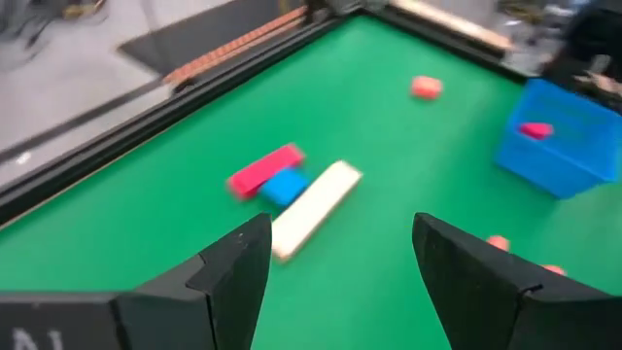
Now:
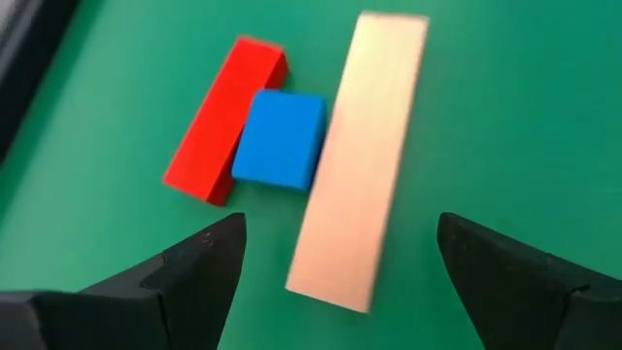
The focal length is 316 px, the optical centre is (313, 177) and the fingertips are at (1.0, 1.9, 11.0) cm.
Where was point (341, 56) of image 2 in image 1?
[324, 170]
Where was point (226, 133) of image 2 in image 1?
[263, 175]
